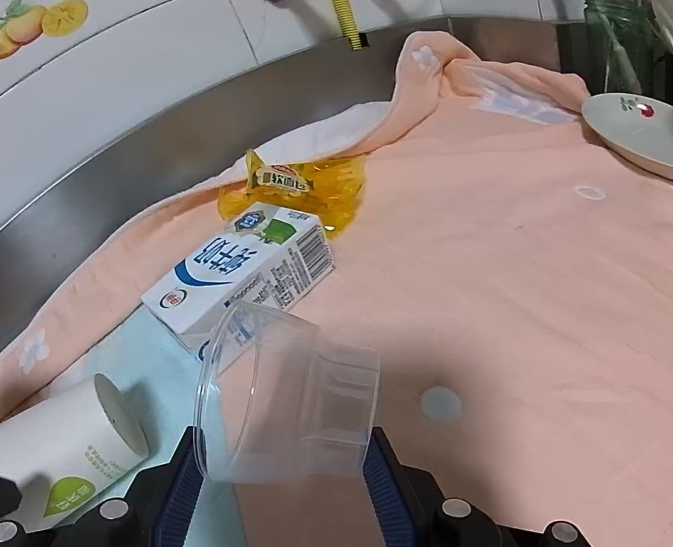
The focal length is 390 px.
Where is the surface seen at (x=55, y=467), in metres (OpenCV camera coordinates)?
(-0.135, 0.090, 0.132)

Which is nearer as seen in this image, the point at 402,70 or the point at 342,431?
the point at 342,431

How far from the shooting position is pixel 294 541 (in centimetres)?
13.1

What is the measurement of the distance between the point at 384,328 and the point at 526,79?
0.399m

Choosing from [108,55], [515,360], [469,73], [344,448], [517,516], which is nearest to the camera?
[344,448]

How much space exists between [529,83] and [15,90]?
0.545m

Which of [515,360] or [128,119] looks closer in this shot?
[515,360]

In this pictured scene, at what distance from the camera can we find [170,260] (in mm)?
303

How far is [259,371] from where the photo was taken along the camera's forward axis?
10.2cm

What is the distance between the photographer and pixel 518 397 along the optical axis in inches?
6.25

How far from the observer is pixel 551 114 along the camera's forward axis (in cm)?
37.2

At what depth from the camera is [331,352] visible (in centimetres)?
10.9

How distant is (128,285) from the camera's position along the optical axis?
0.289 m

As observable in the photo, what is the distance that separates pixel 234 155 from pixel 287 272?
20.2 centimetres

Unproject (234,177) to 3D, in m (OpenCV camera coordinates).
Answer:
(-0.087, -0.086, 0.326)

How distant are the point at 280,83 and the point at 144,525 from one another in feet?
1.308

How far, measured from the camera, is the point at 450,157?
1.101ft

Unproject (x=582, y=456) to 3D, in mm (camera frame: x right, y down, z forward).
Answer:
(111, 71, 128)

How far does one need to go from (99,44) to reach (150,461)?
351 mm

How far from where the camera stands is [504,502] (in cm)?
12.5

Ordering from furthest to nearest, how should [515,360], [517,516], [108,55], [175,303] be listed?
[108,55] > [175,303] > [515,360] > [517,516]

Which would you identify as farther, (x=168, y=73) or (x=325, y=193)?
(x=168, y=73)

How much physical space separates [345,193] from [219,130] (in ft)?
0.518
